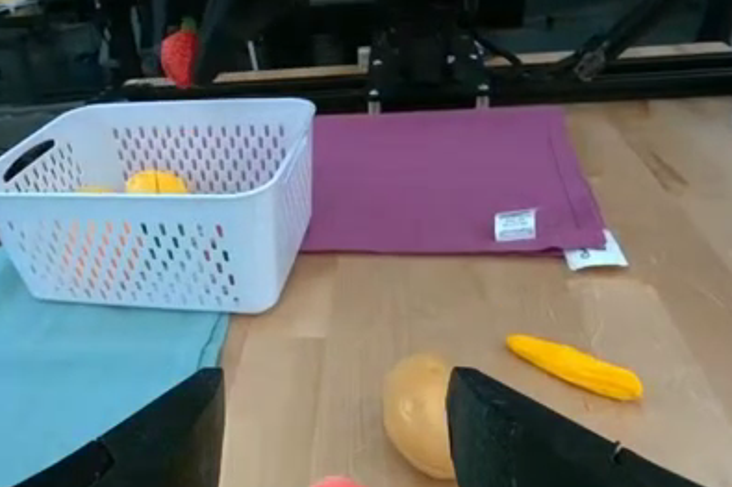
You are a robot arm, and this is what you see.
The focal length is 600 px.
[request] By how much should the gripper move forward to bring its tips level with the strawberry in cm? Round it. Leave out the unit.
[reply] 27
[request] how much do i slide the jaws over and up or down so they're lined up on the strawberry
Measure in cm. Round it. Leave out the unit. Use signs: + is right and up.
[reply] [-7, 7]
